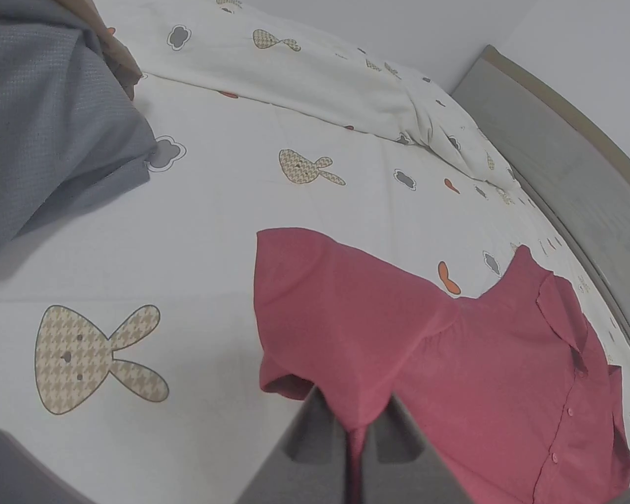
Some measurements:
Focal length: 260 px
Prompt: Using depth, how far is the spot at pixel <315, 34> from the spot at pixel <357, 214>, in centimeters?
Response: 66.0 centimeters

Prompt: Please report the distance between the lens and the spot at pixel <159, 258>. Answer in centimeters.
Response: 16.5 centimeters

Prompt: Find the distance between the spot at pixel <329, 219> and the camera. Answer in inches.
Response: 10.0 inches

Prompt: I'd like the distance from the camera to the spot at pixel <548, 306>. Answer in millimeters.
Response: 319 millimeters

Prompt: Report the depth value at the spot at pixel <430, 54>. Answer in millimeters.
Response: 847 millimeters

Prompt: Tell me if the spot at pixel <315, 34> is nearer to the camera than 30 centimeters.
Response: No

